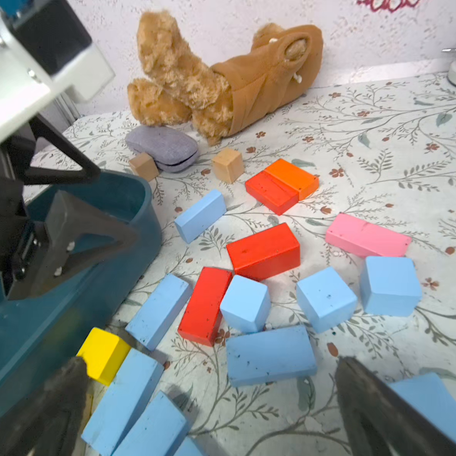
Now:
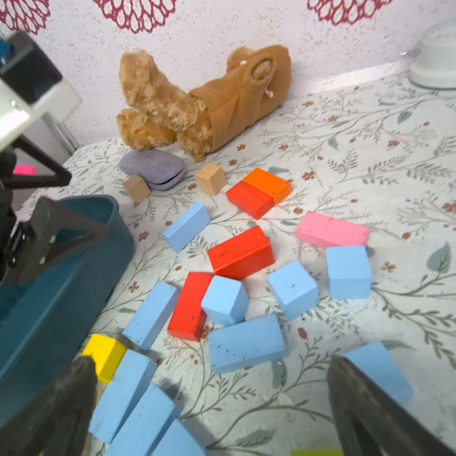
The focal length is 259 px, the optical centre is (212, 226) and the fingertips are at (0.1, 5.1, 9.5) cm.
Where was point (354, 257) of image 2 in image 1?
[402, 272]
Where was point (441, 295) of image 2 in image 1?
out of view
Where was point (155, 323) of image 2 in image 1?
[163, 321]
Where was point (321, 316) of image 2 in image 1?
[354, 331]
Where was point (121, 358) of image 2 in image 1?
[124, 358]
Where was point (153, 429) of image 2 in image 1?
[161, 446]
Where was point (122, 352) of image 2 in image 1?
[125, 351]
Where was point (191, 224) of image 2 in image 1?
[206, 213]
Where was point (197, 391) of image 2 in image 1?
[210, 404]
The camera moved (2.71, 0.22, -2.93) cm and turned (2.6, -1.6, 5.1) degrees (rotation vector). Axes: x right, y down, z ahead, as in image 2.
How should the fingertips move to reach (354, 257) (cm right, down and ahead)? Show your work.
In image 1: (402, 272)
Lens distortion: small
Without the rotation = (402, 272) rotated by (-2.6, 1.6, -5.1) degrees = (419, 267)
Disparity in x = 419 - 354 = 65 px
Pixels from centre = 419 - 212 = 207 px
Depth = (focal length × move right - pixels from centre × move ahead) / disparity = (259 × 2.71 - 207 × (-2.93)) / 65 = (701.89 - (-606.51)) / 65 = 1308.4 / 65 = 20.1 cm
Right of the camera = (x - centre x) × depth / focal length = (354 - 212) × 20.1 / 259 = 11.0 cm
Down from the camera = (y - centre y) × depth / focal length = (257 - 226) × 20.1 / 259 = 2.4 cm
From the fingertips = (right, down, depth) - fingertips = (11.0, 2.4, 20.1) - (0.1, 5.1, 9.5) = (10.9, -2.7, 10.6) cm
Between the fingers? no
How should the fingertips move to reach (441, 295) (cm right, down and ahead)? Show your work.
In image 1: out of view, so can't triangulate
Depth ≈ 19.7 cm
Right of the camera ≈ 17.5 cm
Down from the camera ≈ 5.0 cm
From the fingertips = (right, down, depth) - fingertips = (17.5, 5.0, 19.7) - (0.1, 5.1, 9.5) = (17.4, -0.1, 10.2) cm
Between the fingers? no
